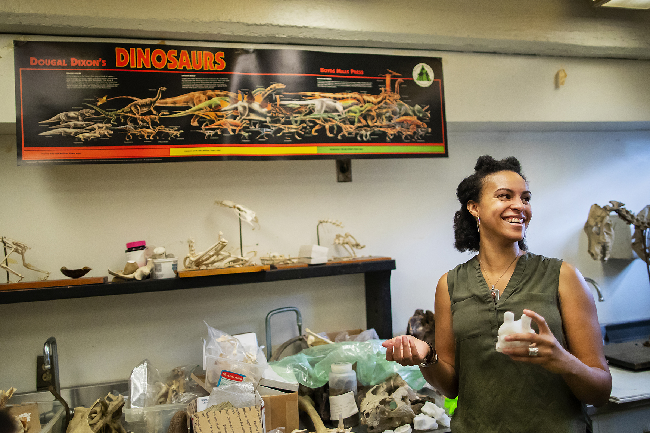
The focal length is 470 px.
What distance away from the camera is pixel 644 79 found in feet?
10.3

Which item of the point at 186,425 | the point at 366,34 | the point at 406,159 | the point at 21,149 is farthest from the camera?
the point at 406,159

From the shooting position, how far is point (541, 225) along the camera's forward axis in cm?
323

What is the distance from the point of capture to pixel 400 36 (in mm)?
2545

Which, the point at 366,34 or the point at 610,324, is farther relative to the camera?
the point at 610,324

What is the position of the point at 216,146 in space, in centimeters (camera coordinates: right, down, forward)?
(-54, -35, 234)

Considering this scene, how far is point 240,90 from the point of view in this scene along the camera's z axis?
2392 millimetres

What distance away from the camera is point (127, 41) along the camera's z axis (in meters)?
2.25

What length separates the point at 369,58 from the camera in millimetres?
2592

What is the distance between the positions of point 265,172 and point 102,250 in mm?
952

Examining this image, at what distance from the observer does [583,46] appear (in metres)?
2.85

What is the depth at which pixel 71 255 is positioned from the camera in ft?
7.92

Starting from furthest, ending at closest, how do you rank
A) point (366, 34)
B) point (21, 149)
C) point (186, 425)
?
point (366, 34), point (21, 149), point (186, 425)

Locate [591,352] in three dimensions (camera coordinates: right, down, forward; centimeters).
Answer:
(74, 38, 133)

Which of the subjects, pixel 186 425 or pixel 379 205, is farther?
pixel 379 205

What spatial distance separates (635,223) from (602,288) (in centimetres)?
63

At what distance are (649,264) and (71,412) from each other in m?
3.55

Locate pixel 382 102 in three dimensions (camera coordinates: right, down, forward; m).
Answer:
(0.32, -0.63, 2.60)

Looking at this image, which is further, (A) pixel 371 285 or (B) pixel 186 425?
(A) pixel 371 285

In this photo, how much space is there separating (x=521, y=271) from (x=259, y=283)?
1.55m

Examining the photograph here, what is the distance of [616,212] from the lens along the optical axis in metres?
2.91

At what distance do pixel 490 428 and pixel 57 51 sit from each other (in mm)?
2339

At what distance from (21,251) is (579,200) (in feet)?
11.2
